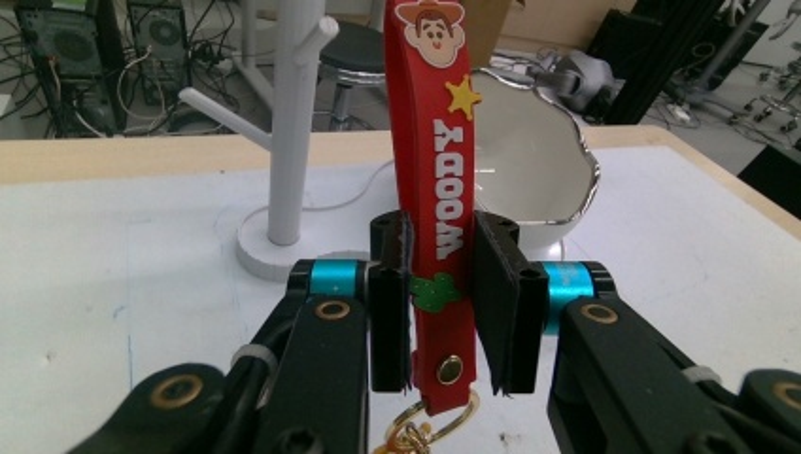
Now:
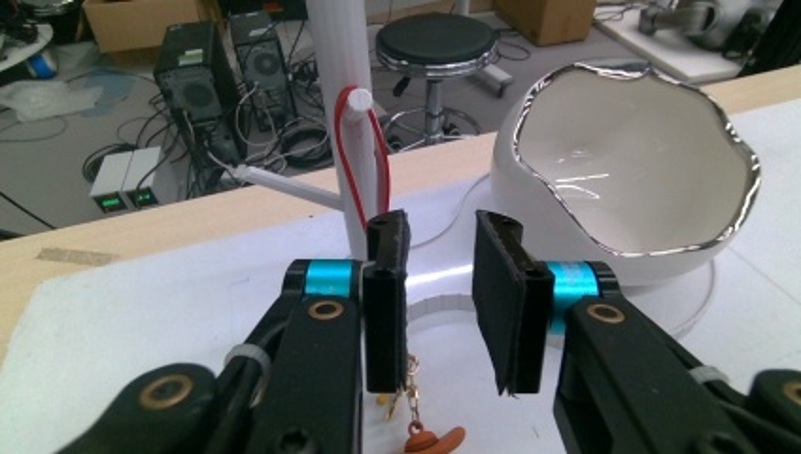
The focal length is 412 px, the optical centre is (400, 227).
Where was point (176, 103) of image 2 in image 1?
[41, 49]
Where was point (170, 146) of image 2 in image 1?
[24, 99]
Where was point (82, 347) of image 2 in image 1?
out of view
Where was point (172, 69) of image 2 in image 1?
[42, 9]
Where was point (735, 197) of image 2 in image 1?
[582, 192]
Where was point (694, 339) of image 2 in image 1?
hidden
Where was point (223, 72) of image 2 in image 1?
[109, 30]
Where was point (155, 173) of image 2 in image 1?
[2, 123]
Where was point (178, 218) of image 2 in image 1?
[62, 155]
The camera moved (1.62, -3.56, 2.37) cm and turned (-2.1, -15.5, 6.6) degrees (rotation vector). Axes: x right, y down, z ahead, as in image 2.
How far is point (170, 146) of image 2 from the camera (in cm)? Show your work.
In image 1: (24, 99)
Lens distortion: small
With the camera's turn undone = (24, 99) rotated by (2.1, 15.5, -6.6) degrees = (179, 138)
Shift in x = 179 - 170 = 9 px, too small to triangulate
Estimated depth ≈ 156.5 cm
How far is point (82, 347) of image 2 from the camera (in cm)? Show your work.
In image 1: out of view, so can't triangulate
Estimated depth ≈ 24.6 cm
